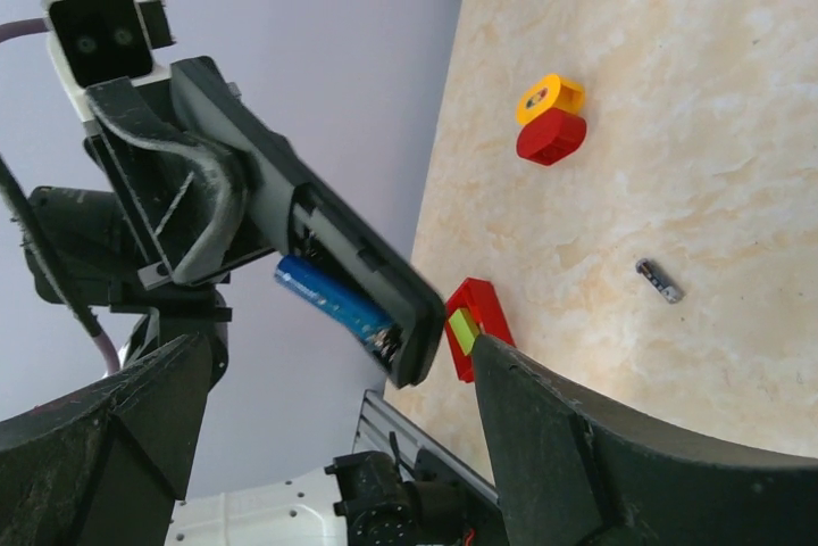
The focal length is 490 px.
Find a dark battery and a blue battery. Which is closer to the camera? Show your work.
Dark battery: at (647, 267), depth ≈ 37.4 cm
Blue battery: at (299, 275), depth ≈ 14.5 cm
Comparison: 14.5 < 37.4
Answer: blue battery
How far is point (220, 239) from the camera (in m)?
0.19
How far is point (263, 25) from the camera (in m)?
0.72
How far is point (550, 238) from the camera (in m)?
0.49
